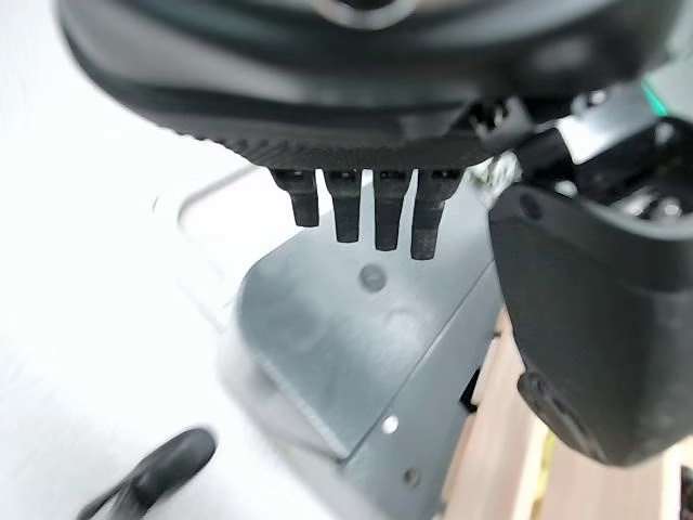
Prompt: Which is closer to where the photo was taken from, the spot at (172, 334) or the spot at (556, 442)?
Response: spot at (556, 442)

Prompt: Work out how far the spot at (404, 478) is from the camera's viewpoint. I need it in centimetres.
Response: 21.5

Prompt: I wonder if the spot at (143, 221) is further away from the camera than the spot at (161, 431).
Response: Yep.

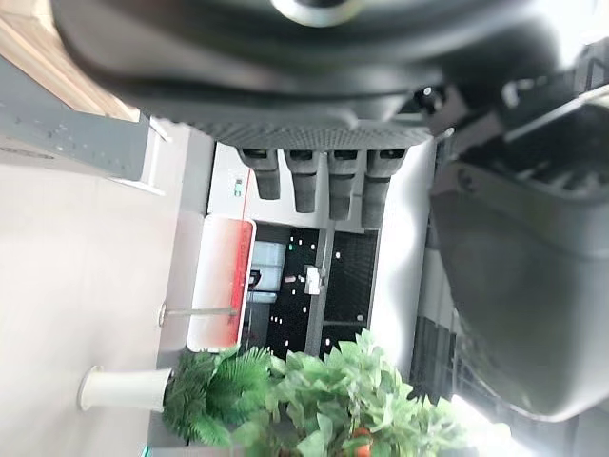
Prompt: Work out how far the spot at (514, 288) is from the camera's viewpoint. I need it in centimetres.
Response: 6.6

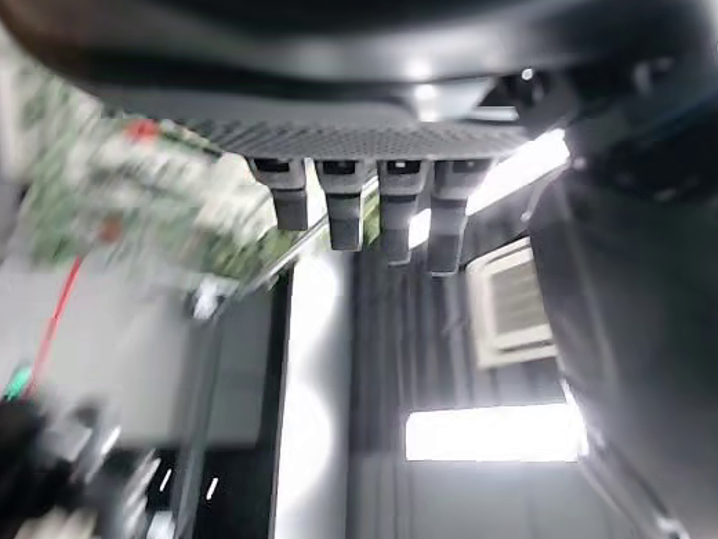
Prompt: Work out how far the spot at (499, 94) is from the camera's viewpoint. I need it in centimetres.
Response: 6.0

